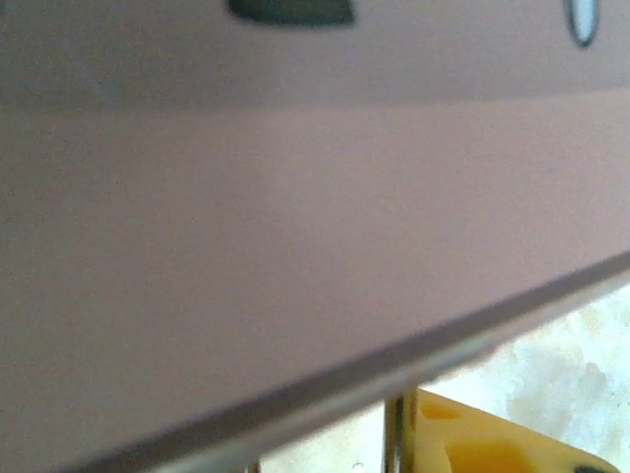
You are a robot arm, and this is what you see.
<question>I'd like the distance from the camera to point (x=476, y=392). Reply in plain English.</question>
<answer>It's 165mm away.</answer>
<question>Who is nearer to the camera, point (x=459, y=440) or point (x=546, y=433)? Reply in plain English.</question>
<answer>Point (x=459, y=440), it seems.</answer>
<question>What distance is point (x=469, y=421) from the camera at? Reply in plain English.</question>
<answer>It's about 75mm away.</answer>
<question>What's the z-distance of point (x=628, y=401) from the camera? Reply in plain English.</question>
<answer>Point (x=628, y=401) sits about 225mm away.</answer>
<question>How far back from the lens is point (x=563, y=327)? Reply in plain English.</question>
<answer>The depth is 190mm.</answer>
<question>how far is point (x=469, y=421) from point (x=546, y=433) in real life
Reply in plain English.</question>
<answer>The distance is about 140mm.</answer>
